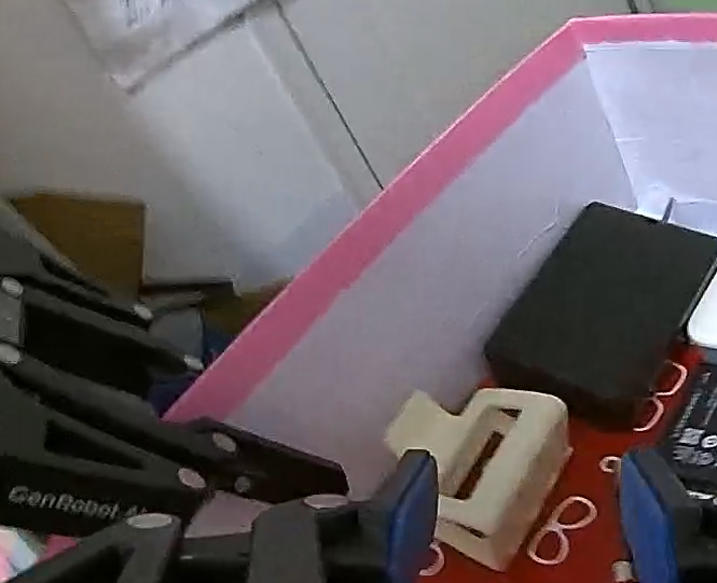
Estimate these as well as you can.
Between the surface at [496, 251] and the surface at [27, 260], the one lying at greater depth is the surface at [496, 251].
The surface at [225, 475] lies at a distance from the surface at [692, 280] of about 17.3 cm.
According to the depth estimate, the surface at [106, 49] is 114.3 cm from the camera.
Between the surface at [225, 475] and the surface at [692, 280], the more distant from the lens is the surface at [692, 280].
